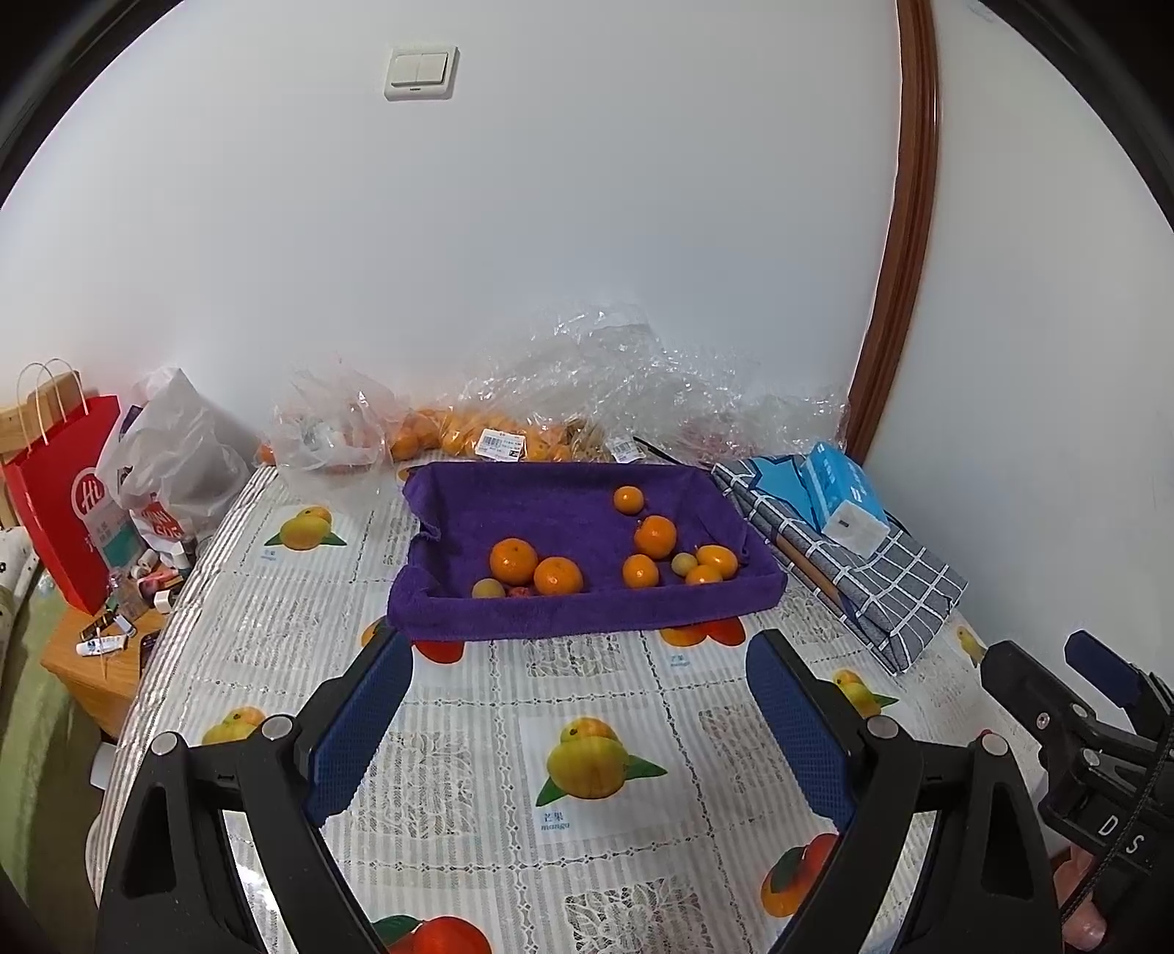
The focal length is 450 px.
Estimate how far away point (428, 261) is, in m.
0.506
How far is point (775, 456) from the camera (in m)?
0.594
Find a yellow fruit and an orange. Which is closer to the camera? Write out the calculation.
Yellow fruit: pixel (588, 766), depth ≈ 26.1 cm
Orange: pixel (511, 558), depth ≈ 37.5 cm
Depths: 26.1 < 37.5
Closer to the camera: yellow fruit
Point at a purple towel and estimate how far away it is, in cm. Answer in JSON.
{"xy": [560, 508], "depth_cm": 49.5}
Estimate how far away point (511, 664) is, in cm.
32.5
